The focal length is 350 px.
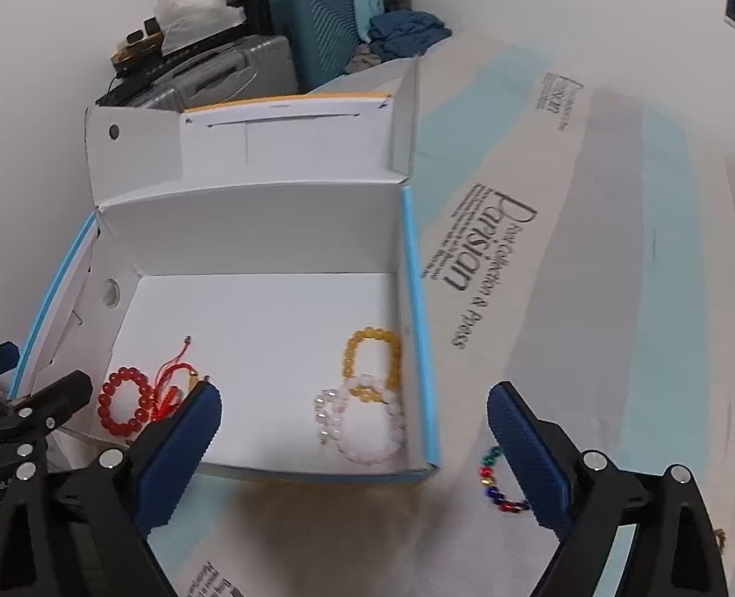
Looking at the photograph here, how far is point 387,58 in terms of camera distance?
2.674 ft

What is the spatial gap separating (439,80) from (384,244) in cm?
60.6

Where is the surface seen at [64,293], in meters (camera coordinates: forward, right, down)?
(0.247, -0.297, -0.003)

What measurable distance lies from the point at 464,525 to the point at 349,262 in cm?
28.3

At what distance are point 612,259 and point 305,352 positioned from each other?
16.48 inches

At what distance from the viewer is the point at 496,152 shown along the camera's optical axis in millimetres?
537

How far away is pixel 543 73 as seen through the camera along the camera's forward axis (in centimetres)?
69.4

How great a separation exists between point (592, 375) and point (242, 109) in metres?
0.59

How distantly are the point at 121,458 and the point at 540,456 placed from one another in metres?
0.10

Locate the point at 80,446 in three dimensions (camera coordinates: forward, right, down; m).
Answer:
(0.272, -0.327, 0.173)

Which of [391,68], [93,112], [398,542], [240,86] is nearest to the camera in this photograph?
[398,542]

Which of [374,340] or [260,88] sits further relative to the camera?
[260,88]

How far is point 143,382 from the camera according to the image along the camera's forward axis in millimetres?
301

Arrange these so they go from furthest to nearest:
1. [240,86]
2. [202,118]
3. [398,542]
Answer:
1. [240,86]
2. [202,118]
3. [398,542]

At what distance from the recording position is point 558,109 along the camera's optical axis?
0.63 m

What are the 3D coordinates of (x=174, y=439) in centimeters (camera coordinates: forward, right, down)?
(7.5, -4.9, 3.7)

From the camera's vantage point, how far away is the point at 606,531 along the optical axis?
44 mm

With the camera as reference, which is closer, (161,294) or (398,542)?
(398,542)

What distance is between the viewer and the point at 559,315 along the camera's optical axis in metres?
0.35

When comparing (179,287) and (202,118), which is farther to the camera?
(202,118)

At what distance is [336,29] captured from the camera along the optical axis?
2.364 ft

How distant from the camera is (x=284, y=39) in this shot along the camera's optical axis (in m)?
0.64

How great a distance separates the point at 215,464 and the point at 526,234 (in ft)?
1.41
